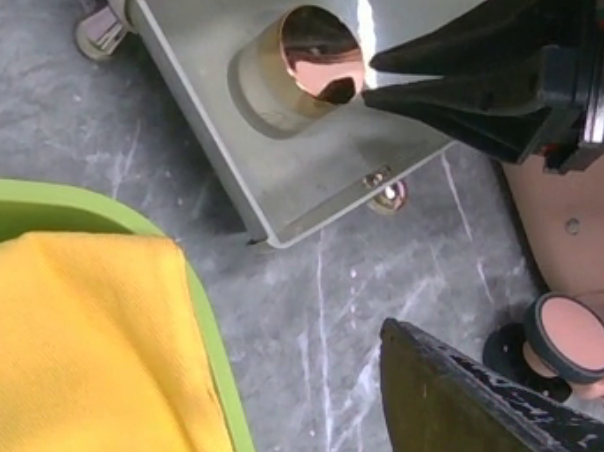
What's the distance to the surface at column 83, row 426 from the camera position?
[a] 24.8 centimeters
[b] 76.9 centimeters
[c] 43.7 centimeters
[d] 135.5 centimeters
a
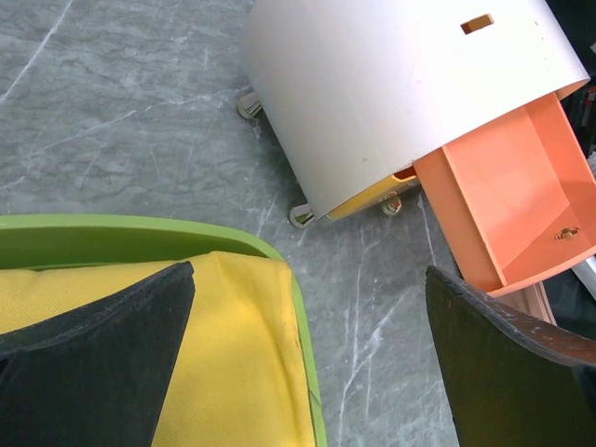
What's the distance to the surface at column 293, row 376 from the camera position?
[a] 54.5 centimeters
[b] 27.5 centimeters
b
